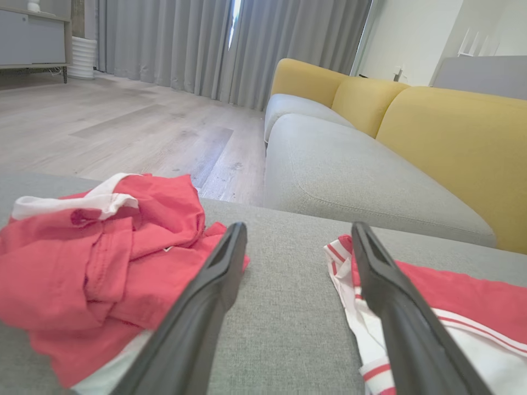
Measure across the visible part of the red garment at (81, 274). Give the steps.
Real size ≈ 14.2 cm
Endpoints: (11, 325), (196, 194)
Size in the image = √((196 - 11)² + (325 - 194)²) = 227 px
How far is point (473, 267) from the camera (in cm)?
35.6
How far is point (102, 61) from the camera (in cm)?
297.9
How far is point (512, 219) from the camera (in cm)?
67.8
